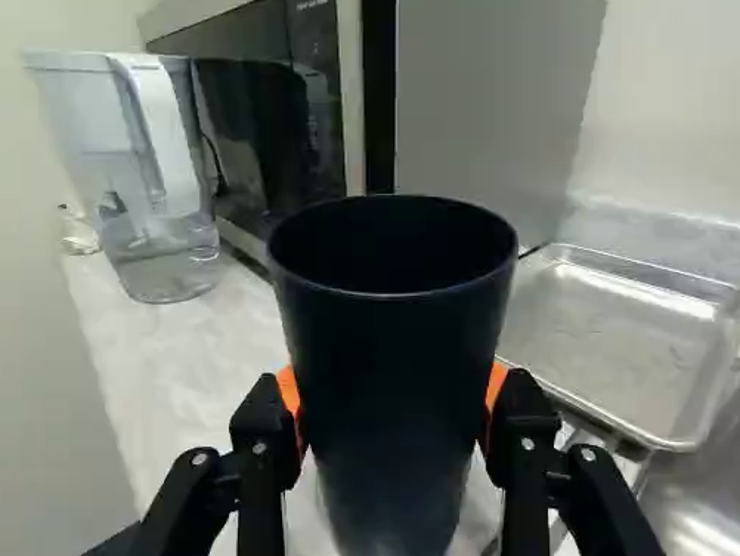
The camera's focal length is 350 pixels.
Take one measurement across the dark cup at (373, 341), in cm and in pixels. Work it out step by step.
Real span ≈ 14.5 cm
Opposite edges: (335, 536), (403, 195)
Span in pixels = √((403 - 335)² + (536 - 195)²) = 348 px
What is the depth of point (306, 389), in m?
0.11
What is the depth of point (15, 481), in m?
0.68
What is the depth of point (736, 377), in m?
0.33
